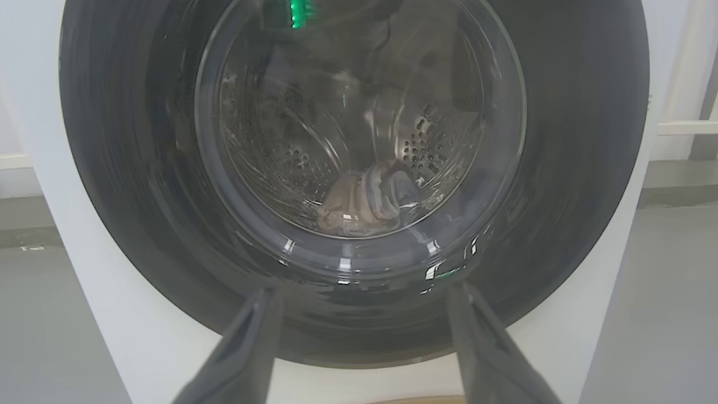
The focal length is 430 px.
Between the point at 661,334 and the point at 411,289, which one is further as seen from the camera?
the point at 661,334

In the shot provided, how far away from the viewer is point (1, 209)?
1293 millimetres

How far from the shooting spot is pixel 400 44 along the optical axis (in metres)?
0.38

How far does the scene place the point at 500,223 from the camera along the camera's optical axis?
416 millimetres

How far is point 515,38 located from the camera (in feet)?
1.18

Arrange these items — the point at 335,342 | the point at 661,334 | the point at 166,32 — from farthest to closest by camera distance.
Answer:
the point at 661,334 > the point at 335,342 > the point at 166,32

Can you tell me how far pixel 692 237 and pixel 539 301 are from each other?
3.433ft

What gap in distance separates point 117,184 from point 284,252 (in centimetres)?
16.1

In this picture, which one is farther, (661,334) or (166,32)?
(661,334)

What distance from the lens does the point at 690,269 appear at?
3.281ft

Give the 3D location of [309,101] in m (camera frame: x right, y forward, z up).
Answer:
(-0.043, 0.402, 0.090)

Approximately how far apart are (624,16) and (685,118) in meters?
1.39

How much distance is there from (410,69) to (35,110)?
0.33 metres

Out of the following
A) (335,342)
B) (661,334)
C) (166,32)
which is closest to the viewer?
(166,32)

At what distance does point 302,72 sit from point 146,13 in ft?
0.41

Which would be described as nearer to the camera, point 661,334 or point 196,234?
point 196,234

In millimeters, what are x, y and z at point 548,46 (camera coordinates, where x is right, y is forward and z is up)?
(155, 354, 126)

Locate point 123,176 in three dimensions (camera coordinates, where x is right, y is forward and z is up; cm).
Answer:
(-19.9, 37.4, 2.1)

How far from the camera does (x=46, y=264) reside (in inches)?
46.25

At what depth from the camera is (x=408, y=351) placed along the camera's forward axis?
44.5cm

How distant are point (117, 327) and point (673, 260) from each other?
48.18 inches

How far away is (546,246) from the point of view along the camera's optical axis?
0.41 meters

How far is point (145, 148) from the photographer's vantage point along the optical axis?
0.38 meters
